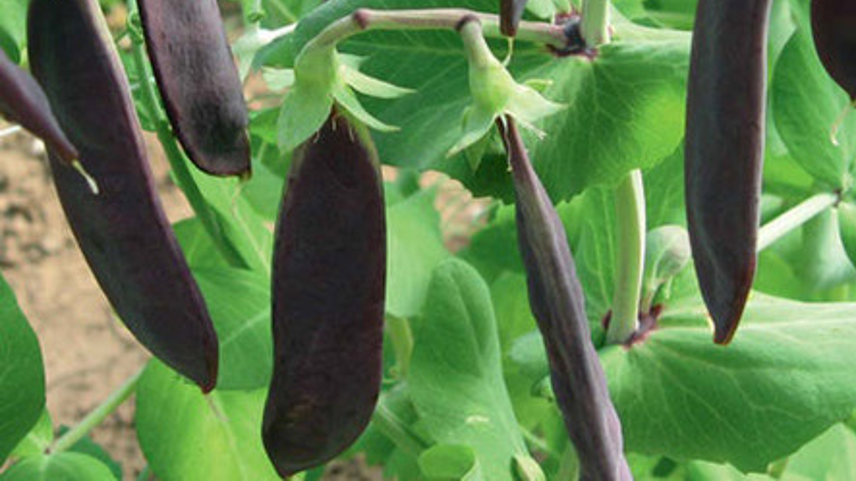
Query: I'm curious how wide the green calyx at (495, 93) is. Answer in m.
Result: About 0.016 meters across.
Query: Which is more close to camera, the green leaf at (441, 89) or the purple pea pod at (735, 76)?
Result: The purple pea pod, it seems.
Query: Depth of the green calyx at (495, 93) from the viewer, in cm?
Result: It's roughly 32.8 centimeters from the lens.
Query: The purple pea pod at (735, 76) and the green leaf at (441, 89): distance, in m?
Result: Just about 0.096 meters.
